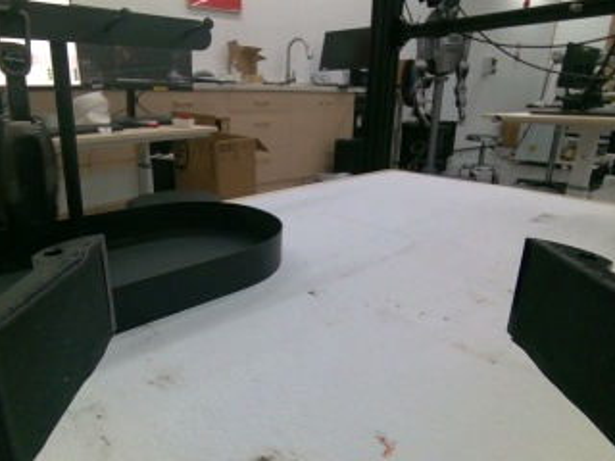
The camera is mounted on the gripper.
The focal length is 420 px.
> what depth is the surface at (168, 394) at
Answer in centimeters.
19.2
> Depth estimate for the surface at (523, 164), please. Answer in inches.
174.8
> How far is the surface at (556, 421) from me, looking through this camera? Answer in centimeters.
19.3
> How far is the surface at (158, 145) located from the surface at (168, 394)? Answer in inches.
90.1
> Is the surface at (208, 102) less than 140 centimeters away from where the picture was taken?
Nope.
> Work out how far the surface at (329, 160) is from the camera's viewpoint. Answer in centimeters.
368.8
